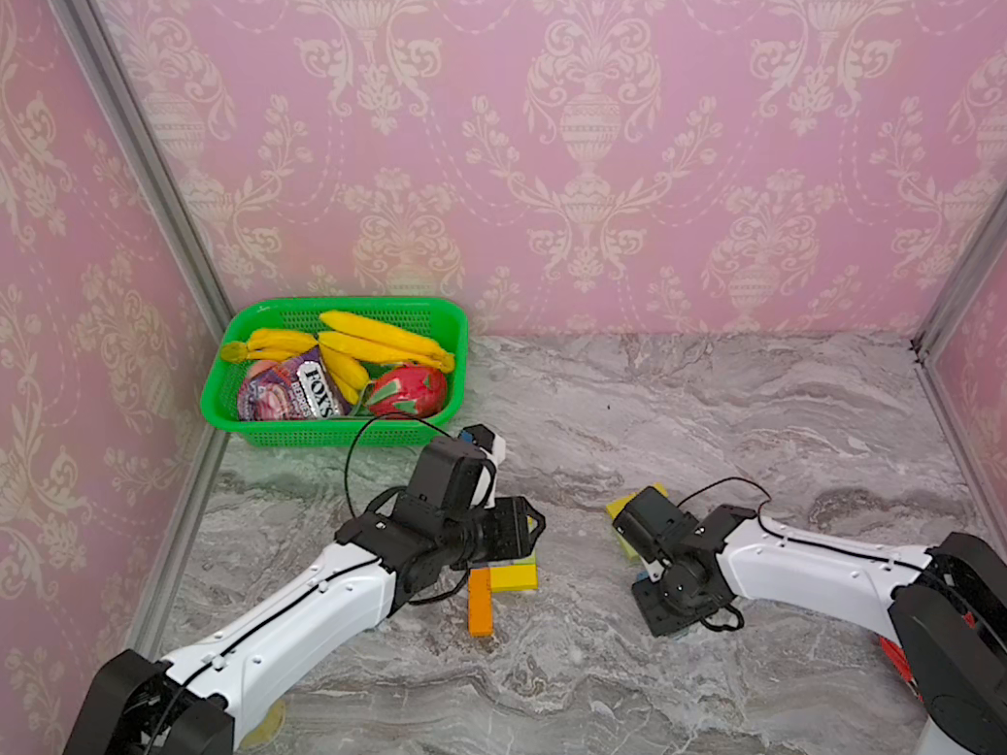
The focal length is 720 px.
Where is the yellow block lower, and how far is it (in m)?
(510, 577), 0.945 m
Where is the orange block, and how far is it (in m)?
(482, 612), 0.923 m
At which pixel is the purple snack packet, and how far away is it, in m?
(300, 386), 1.071 m
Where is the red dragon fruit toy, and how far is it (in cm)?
(412, 392), 105.8 cm
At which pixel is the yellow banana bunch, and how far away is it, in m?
(345, 343), 1.104 m
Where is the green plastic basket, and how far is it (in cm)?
(444, 322), 114.7 cm
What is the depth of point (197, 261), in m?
1.099
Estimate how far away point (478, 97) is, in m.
0.927
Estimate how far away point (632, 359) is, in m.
1.219
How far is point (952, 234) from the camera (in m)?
1.092
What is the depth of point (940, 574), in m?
0.519
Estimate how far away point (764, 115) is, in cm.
94.5
